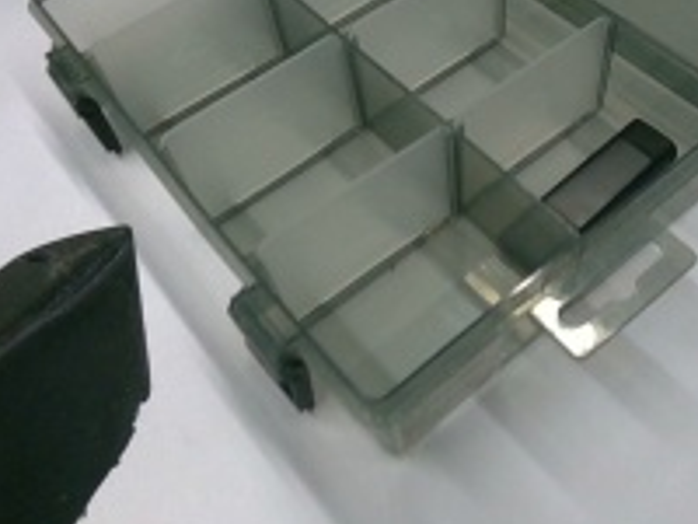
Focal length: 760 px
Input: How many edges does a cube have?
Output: A cube has twelve edges.
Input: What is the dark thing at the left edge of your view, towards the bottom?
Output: Probably your gripper's finger
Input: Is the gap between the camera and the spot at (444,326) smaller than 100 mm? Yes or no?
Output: no
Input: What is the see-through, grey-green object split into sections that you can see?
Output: It is a compartment organizer box.
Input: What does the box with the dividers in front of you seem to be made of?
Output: Translucent plastic
